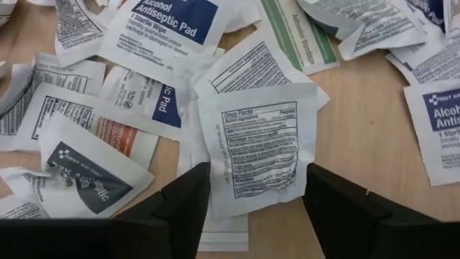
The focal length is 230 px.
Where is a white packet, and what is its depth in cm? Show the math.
Pixel: (99, 180)
Edge pixels: (40, 154), (120, 208)
Apparent span = √((120 − 40)² + (208 − 154)²) = 97 px
Physical span ≈ 4.2 cm
Distance from the camera = focal length × physical span ÷ apparent span = 230 × 4.2 ÷ 97 = 10.0 cm
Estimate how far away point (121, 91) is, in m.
0.112
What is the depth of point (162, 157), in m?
0.114
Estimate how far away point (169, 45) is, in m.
0.114
